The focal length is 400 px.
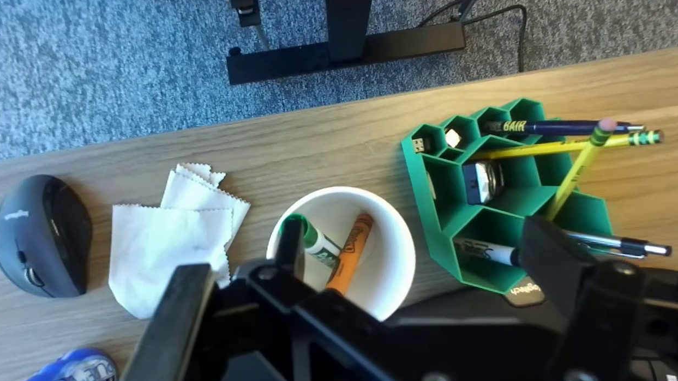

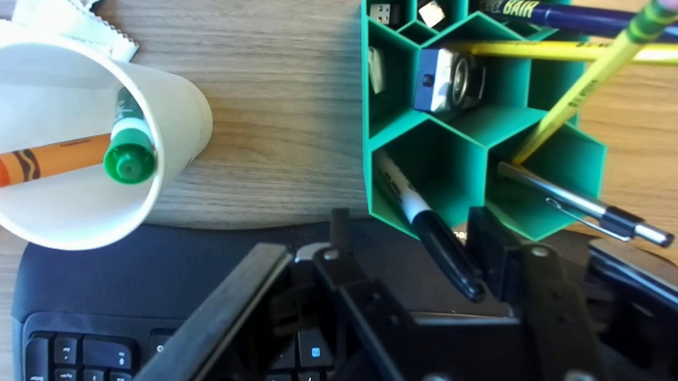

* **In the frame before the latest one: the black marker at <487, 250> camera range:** 28cm
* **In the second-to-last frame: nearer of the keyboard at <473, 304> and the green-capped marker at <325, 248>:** the green-capped marker
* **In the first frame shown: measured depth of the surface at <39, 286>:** 33cm
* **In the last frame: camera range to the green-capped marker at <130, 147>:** 16cm
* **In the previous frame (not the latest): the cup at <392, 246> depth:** 28cm
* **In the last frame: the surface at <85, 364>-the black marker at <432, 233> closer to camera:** the black marker at <432, 233>
